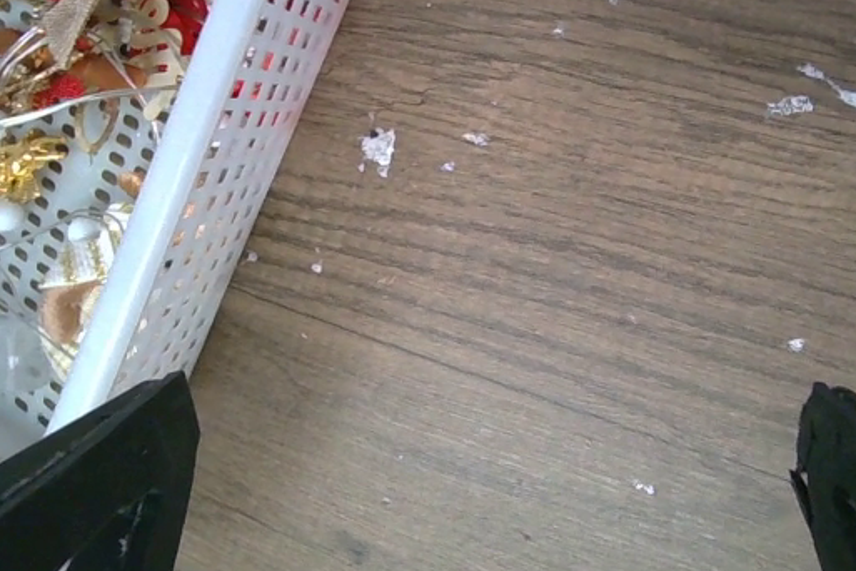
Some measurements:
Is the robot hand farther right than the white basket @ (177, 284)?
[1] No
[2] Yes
[2] Yes
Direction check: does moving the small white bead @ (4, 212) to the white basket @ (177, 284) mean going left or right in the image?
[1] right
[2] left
[1] right
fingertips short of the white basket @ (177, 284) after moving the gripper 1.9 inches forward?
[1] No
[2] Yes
[2] Yes
